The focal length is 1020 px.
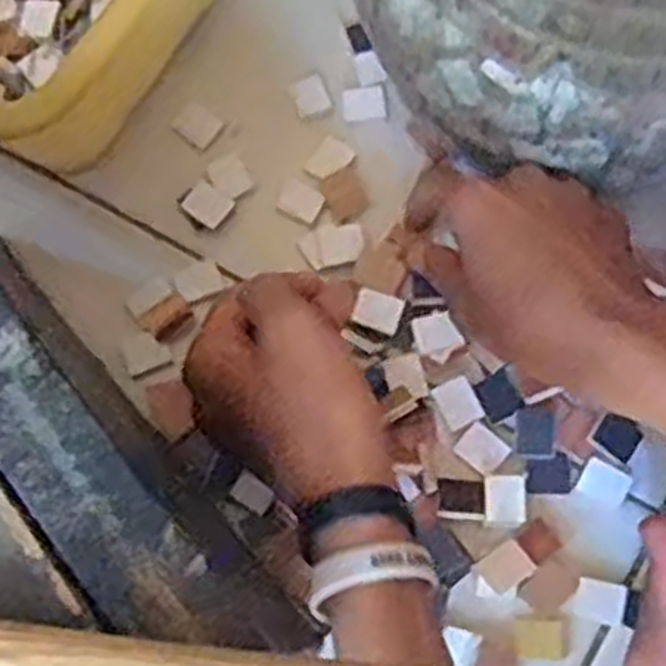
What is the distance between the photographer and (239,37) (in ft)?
1.865

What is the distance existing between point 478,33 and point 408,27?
3.9 centimetres

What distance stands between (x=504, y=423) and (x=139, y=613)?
0.837ft

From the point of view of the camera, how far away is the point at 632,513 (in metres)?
0.488

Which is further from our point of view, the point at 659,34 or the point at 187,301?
the point at 187,301

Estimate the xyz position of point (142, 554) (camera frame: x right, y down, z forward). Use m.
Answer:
(-0.055, 0.065, 0.295)

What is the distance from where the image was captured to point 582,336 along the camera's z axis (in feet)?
1.351

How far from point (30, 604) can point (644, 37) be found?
0.941ft

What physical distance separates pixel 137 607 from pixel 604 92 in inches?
10.60

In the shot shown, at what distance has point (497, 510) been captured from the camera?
1.591ft

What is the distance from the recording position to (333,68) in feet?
1.861

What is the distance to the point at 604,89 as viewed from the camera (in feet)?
1.348

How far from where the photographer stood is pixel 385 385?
50.3 cm

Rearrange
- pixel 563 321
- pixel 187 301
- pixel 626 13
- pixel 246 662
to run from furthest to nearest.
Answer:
1. pixel 187 301
2. pixel 563 321
3. pixel 626 13
4. pixel 246 662

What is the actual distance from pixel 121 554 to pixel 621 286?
23.6 centimetres

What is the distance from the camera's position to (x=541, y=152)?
454mm

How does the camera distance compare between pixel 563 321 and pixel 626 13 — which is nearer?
pixel 626 13

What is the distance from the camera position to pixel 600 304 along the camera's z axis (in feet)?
1.353

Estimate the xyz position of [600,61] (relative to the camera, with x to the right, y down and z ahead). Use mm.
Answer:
(103, -104, 398)

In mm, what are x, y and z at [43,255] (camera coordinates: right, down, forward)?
(-150, -39, 542)

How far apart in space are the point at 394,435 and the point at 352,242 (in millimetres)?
105

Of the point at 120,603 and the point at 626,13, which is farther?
the point at 626,13

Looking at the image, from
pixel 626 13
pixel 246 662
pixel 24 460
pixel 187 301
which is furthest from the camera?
pixel 187 301
